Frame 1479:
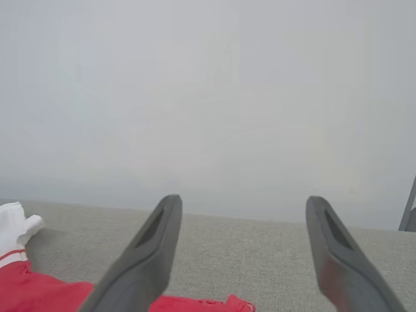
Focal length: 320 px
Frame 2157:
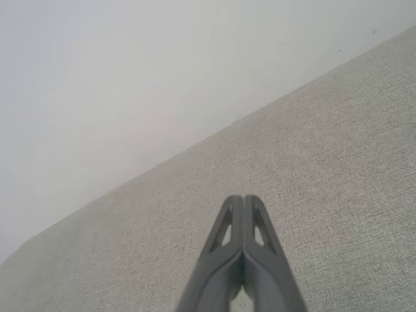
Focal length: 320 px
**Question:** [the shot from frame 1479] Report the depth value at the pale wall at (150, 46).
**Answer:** 19.6 in

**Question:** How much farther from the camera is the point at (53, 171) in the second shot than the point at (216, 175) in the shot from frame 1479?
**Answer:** 7.4 in

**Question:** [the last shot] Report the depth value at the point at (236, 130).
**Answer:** 16.4 in

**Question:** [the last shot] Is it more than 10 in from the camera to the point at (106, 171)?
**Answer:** yes

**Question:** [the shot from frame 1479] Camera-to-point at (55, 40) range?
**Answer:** 20.5 in

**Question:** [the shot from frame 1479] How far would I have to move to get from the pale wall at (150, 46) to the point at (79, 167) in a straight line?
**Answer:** 11.1 in

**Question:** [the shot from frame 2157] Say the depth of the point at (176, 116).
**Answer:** 26.3 in

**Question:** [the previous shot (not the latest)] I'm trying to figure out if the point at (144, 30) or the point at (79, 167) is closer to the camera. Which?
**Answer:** the point at (144, 30)

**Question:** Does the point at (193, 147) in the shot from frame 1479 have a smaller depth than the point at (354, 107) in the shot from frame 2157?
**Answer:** no

